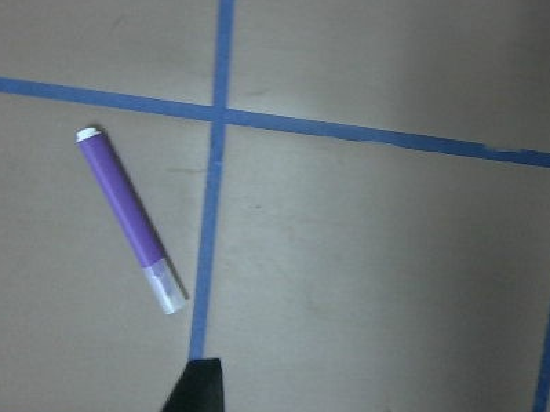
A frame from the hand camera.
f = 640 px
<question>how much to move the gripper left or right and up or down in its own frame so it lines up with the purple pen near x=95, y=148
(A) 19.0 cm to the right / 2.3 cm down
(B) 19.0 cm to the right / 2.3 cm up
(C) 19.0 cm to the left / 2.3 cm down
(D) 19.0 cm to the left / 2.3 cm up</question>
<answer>D</answer>
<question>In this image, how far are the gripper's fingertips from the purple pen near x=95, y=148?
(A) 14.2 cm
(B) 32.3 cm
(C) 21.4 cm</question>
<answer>B</answer>
